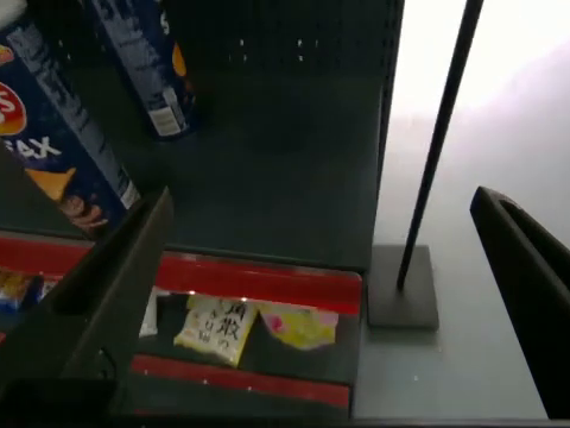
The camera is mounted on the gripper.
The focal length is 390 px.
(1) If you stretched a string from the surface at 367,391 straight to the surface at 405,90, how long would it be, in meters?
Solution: Approx. 1.33 metres.
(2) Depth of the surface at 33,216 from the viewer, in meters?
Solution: Approx. 0.40 metres.
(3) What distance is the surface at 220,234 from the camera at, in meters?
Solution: Approx. 0.36 metres.
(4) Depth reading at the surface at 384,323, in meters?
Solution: Approx. 1.20 metres.
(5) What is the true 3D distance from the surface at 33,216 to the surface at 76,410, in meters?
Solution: Approx. 0.41 metres.
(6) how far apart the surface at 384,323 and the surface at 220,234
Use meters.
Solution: Approx. 0.96 metres.
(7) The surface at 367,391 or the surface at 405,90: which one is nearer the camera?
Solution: The surface at 367,391.
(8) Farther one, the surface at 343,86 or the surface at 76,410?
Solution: The surface at 343,86.
